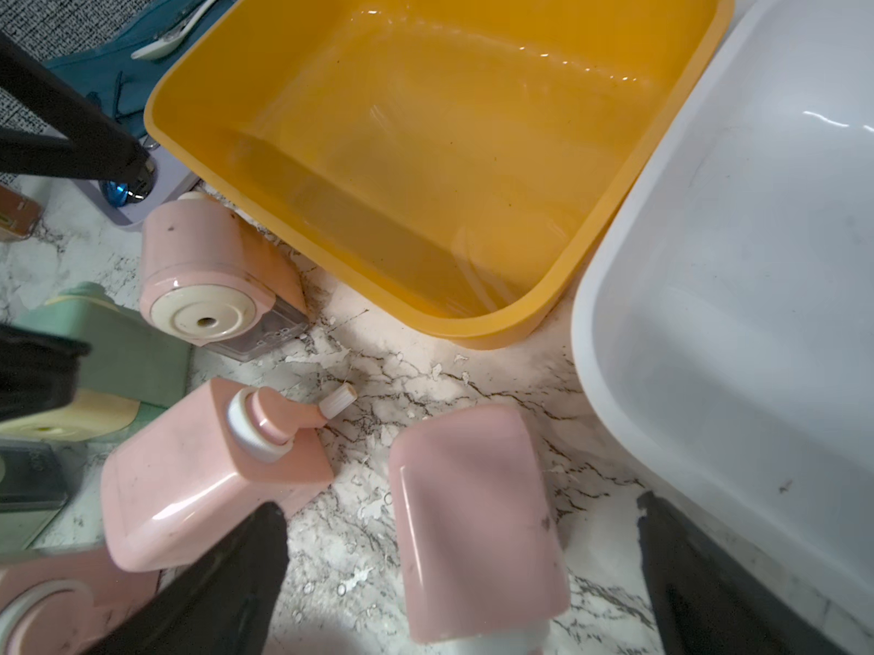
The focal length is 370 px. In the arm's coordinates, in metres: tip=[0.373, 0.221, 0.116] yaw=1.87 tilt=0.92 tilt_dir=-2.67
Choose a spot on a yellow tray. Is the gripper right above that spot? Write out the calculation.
Yellow tray: pixel (432, 140)
Spot straight below the gripper: (486, 520)
Gap right in the image: about -0.049 m
Gap up in the image: about 0.256 m
Image right, in the arm's axes = (cos(yaw), sin(yaw)) = (cos(1.87), sin(1.87)) = (-0.295, 0.956)
Image up, in the arm's axes = (-sin(yaw), cos(yaw)) = (-0.956, -0.295)
Move = gap right * image right + gap up * image up = -0.049 * (-0.295, 0.956) + 0.256 * (-0.956, -0.295) = (-0.230, -0.122) m
Target = tip + move = (0.373, 0.221) + (-0.230, -0.122) = (0.143, 0.099) m
Length of the move = sqrt((-0.230)^2 + (-0.122)^2) = 0.260 m
Lined up (within 0.02 m)? 0.260 >= 0.02, so no
